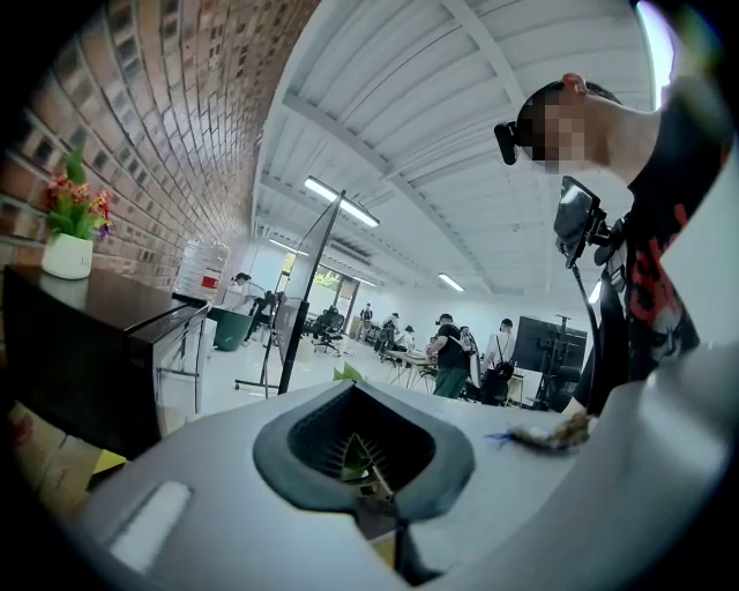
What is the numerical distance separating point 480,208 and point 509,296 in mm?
2730

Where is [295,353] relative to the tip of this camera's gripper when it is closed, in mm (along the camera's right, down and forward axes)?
(-322, 207, 560)

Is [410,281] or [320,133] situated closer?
[320,133]

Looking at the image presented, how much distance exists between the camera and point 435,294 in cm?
442.0

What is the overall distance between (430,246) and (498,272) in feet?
5.956

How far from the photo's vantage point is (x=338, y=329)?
4.330 m

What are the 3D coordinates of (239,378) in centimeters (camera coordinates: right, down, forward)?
(-156.3, 103.7, 166.5)

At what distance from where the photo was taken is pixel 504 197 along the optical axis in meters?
1.649

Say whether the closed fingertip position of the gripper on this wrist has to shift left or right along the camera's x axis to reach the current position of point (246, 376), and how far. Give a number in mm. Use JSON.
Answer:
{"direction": "left", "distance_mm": 1541}

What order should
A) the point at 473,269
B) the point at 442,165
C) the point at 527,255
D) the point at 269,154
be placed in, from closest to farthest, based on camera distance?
the point at 442,165, the point at 269,154, the point at 527,255, the point at 473,269

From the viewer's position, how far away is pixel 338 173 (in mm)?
2187

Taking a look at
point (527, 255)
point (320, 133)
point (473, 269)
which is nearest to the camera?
point (320, 133)

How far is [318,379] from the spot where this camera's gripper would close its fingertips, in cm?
272.3

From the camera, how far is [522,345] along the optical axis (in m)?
1.831

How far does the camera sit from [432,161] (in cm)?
158.0

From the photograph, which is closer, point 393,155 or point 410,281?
point 393,155

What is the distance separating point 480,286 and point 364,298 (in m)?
3.157

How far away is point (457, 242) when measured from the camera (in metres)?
2.863

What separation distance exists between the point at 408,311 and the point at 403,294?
0.472m

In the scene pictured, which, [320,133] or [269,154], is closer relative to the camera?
[320,133]

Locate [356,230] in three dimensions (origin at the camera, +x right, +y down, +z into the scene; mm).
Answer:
(-296, -1294, 3530)

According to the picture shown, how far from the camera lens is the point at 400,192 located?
77.34 inches

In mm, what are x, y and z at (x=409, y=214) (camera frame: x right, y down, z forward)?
(629, -1254, 2632)

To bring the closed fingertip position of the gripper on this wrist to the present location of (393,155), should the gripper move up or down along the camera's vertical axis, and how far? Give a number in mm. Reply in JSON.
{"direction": "up", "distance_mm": 1610}

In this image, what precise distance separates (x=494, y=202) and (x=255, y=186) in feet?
11.098

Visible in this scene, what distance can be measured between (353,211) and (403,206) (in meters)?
0.783

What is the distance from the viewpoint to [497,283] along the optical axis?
404.0 centimetres
